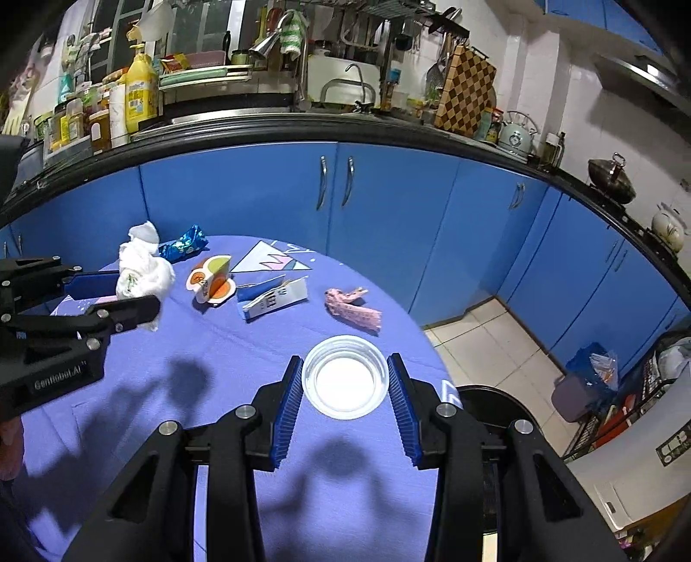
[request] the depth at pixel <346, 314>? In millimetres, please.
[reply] Approx. 296 millimeters
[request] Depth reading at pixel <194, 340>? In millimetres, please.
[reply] Approx. 250 millimeters
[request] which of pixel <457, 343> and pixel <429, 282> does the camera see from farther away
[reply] Pixel <457, 343>
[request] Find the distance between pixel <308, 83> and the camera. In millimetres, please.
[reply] Approx. 675 millimeters
